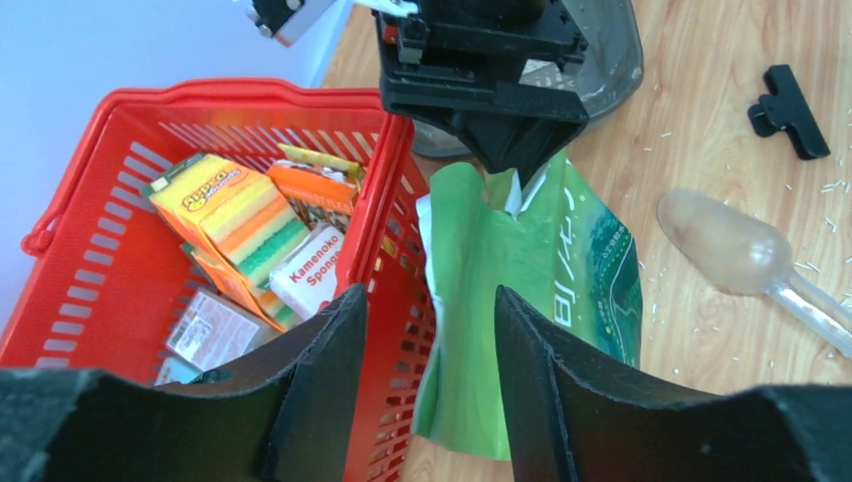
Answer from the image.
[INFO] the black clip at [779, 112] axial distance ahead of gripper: 26.4 cm
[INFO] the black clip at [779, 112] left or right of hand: Right
